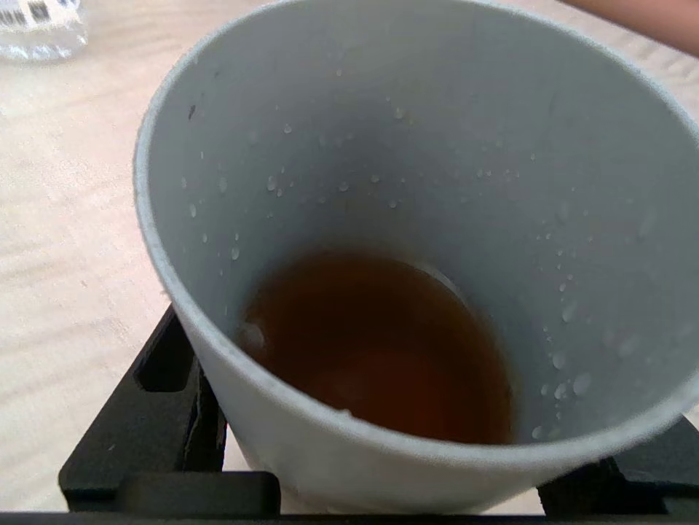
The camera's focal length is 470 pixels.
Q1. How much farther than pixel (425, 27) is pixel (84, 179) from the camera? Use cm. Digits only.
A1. 16.7

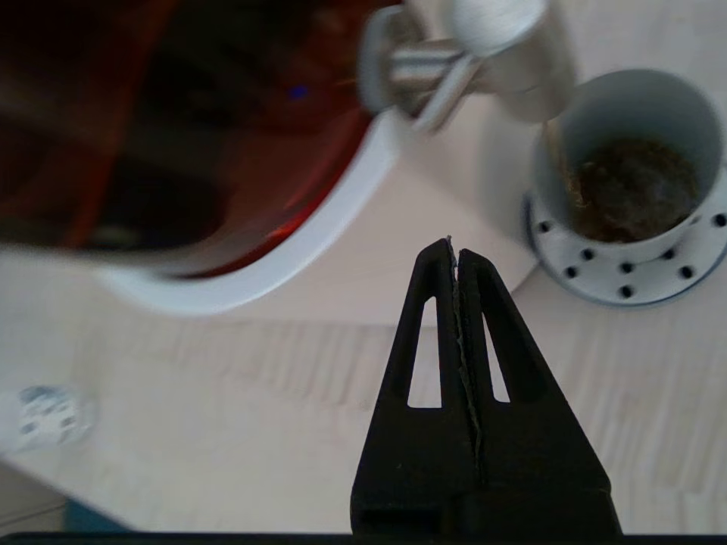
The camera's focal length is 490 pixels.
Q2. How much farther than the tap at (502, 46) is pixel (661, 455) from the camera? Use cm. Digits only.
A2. 19.0

